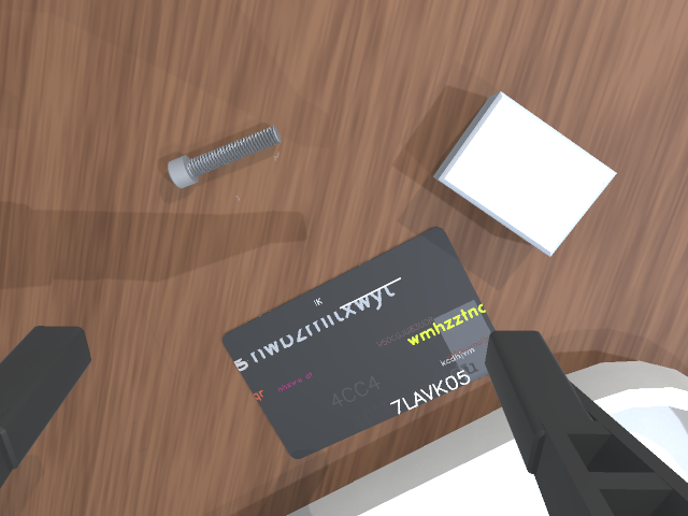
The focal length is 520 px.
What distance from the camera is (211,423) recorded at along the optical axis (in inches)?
7.48

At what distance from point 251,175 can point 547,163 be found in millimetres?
91

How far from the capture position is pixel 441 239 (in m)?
0.169

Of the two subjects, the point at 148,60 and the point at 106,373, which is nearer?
the point at 148,60

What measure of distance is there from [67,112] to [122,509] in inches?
5.85

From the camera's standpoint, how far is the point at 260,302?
0.179 meters

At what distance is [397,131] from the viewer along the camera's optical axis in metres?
0.164

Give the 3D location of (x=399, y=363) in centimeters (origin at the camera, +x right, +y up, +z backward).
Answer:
(1.9, -3.7, -17.9)

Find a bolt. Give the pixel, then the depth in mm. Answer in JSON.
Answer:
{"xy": [219, 157], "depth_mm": 163}

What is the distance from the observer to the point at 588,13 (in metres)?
0.153

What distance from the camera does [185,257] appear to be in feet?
0.583

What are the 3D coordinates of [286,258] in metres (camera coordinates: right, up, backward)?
(-0.019, 0.000, -0.175)

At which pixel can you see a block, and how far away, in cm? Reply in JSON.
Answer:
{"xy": [524, 173], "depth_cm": 14.6}

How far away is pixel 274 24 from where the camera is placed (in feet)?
0.525

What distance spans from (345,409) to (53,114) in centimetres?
14.1

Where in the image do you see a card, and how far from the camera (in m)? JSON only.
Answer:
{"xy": [364, 345], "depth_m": 0.179}

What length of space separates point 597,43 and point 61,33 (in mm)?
166

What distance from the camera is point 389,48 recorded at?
0.159m
